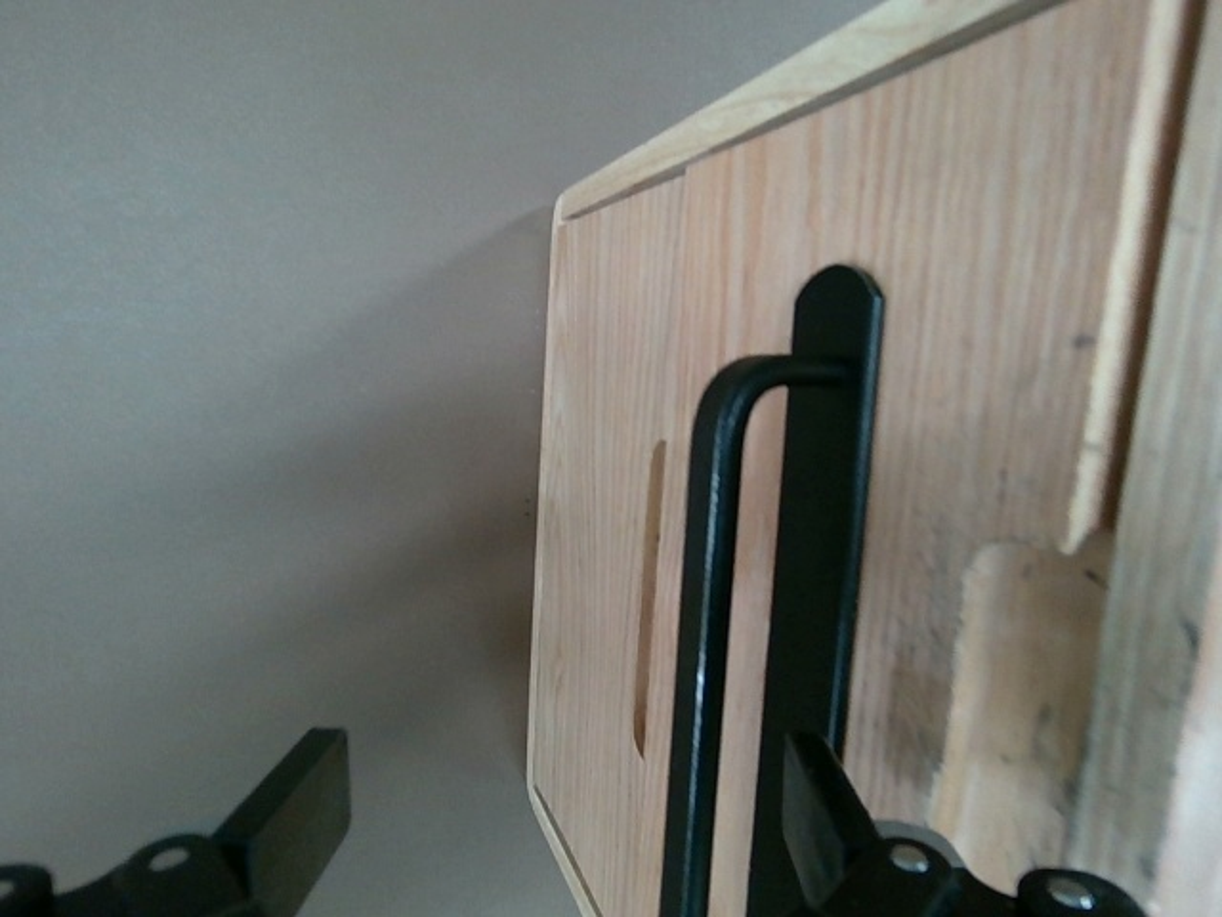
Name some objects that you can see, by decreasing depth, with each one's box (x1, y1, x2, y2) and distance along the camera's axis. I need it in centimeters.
black metal door handle: [661, 266, 882, 917]; 16.1 cm
wooden cabinet: [529, 0, 1222, 917]; 12.6 cm

